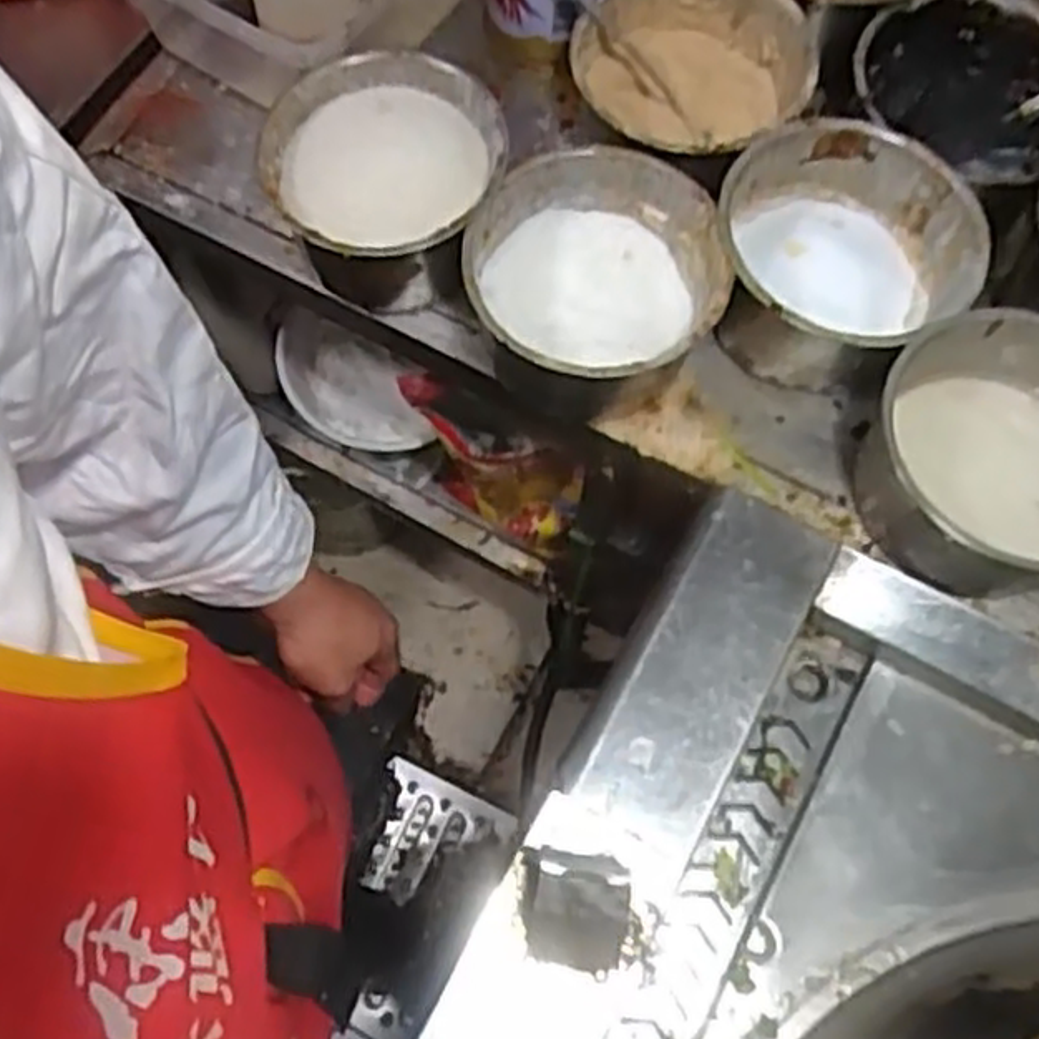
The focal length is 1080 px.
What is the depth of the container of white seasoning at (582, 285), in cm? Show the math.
Edge pixels: (589, 145), (589, 425)
Real span ≈ 17.4 cm
Apparent span = 425 - 145 = 280 px
Distance from the camera = focal length · real span / apparent span = 1080 · 17.4 / 280 = 67.1 cm
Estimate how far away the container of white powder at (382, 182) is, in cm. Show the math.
Edge pixels: (382, 51), (382, 313)
Real span ≈ 17.2 cm
Apparent span = 313 - 51 = 262 px
Distance from the camera = focal length · real span / apparent span = 1080 · 17.2 / 262 = 70.9 cm
